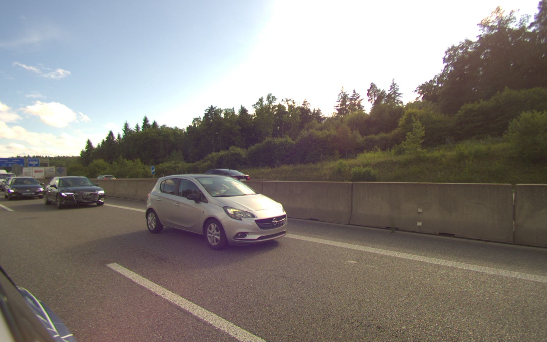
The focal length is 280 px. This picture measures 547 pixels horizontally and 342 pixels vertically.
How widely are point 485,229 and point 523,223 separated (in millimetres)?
616

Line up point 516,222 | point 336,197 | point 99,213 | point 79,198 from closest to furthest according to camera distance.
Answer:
point 516,222 < point 336,197 < point 99,213 < point 79,198

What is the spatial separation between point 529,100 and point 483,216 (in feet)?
107

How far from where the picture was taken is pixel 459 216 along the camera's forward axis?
633 centimetres

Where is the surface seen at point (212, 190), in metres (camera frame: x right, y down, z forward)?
(-1.48, 0.52, 7.38)

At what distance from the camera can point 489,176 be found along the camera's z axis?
22791 millimetres

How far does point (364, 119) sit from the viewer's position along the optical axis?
2323 inches

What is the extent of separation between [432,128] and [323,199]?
3138 centimetres

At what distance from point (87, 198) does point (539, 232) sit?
1590cm

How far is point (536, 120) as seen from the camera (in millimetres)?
21483

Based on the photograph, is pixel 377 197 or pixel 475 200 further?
pixel 377 197

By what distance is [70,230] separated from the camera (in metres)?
7.71

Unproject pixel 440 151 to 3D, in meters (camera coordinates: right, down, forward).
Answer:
(18.62, -1.94, 30.84)

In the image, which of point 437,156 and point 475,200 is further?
point 437,156

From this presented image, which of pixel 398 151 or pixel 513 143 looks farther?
pixel 398 151

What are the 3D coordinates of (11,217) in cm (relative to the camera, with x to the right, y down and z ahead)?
(-970, 173, 1070)

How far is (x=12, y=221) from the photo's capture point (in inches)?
378

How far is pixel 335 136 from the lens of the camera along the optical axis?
143 feet

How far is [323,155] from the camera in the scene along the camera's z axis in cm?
4317

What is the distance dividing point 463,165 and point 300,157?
2295 centimetres

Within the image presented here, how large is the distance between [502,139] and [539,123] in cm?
770

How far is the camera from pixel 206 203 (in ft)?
18.9

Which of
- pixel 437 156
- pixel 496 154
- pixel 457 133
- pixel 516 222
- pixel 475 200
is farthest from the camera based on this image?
pixel 457 133
